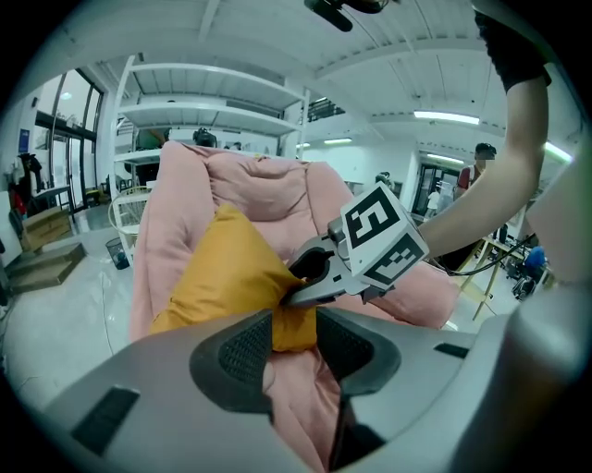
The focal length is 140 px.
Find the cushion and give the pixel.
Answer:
(226,268)

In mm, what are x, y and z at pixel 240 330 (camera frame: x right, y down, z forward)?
(-28, 46, 61)

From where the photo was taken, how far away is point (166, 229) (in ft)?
0.60

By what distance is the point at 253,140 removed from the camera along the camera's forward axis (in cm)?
176.7

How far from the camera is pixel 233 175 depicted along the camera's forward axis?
0.37 meters

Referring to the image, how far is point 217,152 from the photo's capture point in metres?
0.37

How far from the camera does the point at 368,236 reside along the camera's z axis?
0.388ft

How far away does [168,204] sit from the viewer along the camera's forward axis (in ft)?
0.66

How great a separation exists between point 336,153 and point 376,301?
18.342ft

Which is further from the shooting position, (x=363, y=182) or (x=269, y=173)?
(x=363, y=182)

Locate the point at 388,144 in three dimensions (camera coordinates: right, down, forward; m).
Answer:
(2.954, -2.995, 3.468)

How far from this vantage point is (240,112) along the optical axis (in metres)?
1.04

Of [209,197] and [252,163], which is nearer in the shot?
[209,197]

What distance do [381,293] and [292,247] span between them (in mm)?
349

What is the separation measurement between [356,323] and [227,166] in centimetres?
45.0

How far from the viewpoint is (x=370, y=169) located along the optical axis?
160.63 inches

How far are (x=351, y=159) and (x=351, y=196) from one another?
5.00 metres

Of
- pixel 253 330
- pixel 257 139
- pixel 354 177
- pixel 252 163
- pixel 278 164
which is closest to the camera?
pixel 253 330
